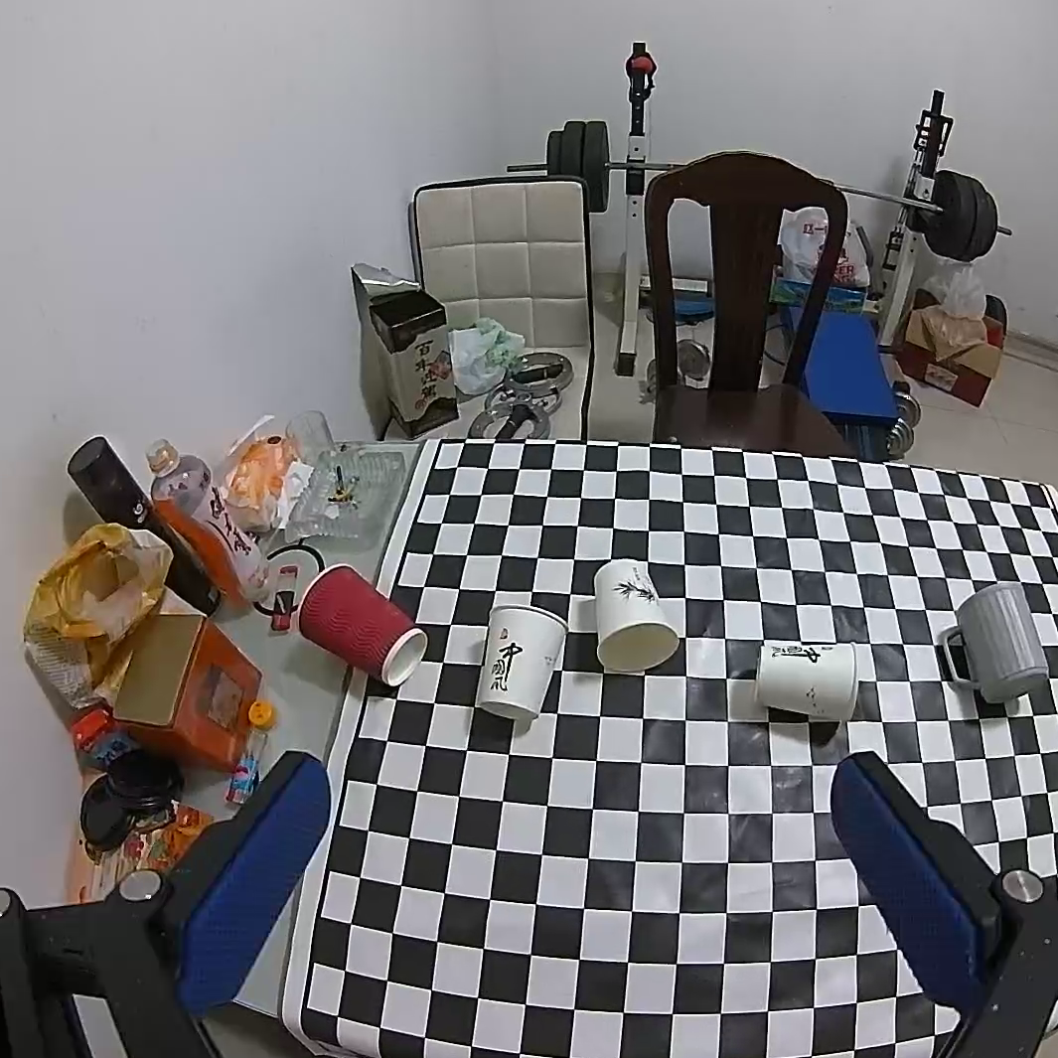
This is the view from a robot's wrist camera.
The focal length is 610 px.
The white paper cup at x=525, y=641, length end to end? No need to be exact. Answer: Looks like 10 centimeters.
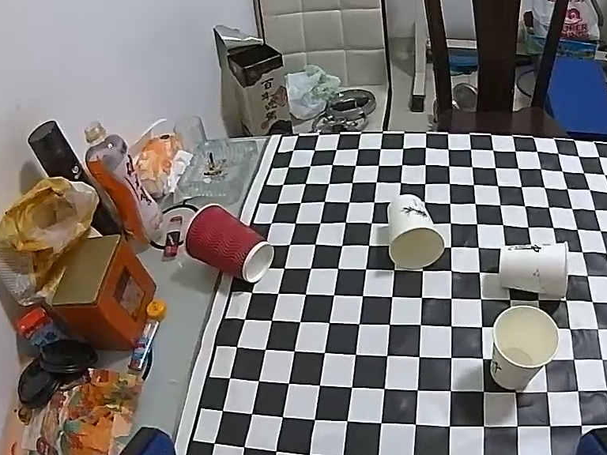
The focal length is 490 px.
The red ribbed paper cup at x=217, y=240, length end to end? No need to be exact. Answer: Looks like 12 centimeters.
